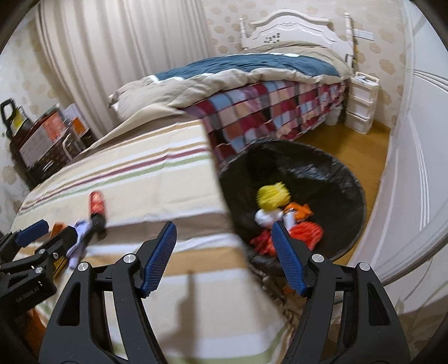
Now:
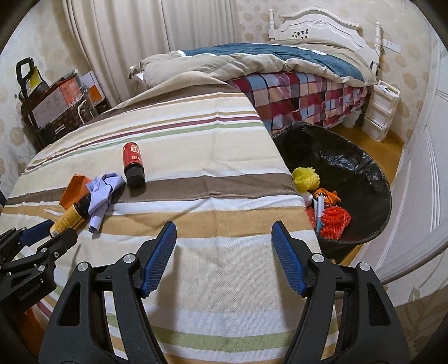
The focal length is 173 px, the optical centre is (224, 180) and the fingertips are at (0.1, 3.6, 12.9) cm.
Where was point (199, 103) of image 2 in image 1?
[156, 138]
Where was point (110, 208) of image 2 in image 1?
[84, 250]
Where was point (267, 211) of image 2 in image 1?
[193, 253]
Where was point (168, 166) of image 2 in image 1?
[122, 211]
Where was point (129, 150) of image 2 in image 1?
[92, 200]
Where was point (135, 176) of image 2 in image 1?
[96, 225]
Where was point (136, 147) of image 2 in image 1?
[98, 196]
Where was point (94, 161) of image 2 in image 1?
[72, 206]
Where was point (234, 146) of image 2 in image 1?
[176, 186]
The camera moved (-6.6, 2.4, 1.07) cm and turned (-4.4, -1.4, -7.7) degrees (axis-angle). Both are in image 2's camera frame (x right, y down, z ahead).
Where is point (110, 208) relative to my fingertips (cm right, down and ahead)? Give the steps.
Same point in image 1: (84, 250)
Lens distortion: too large to triangulate
Depth by eye ≈ 15.4 cm
Right of the camera ≈ -12.2 cm
Down from the camera ≈ 2.9 cm
From the fingertips = (right, down, depth) - fingertips = (-12.2, 2.9, 15.4) - (0.1, 3.6, 12.9) = (-12.3, -0.7, 2.5) cm
Would closing now pinch that exact spot? no
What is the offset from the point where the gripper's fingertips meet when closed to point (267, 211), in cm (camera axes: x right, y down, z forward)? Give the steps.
Same point in image 1: (193, 253)
Lens distortion: small
Corrected for the turn = (193, 253) rotated by (4.4, 1.4, 7.7) degrees = (190, 233)
Shift in x = 190 - 267 = -77 px
Pixels from centre = 190 - 224 = -34 px
Depth = (focal length × move right - pixels from centre × move ahead) / shift = (173 × (-6.6) - (-34) × 1.07) / (-77) = (-1141.8 - (-36.38)) / (-77) = -1105.42 / (-77) = 14.4 cm
Right of the camera = (x - centre x) × depth / focal length = (267 - 224) × 14.4 / 173 = 3.6 cm
Down from the camera = (y - centre y) × depth / focal length = (211 - 180) × 14.4 / 173 = 2.6 cm
From the fingertips = (right, down, depth) - fingertips = (3.6, 2.6, 14.4) - (0.1, 3.6, 12.9) = (3.5, -1.0, 1.5) cm
Would closing now pinch that exact spot? no
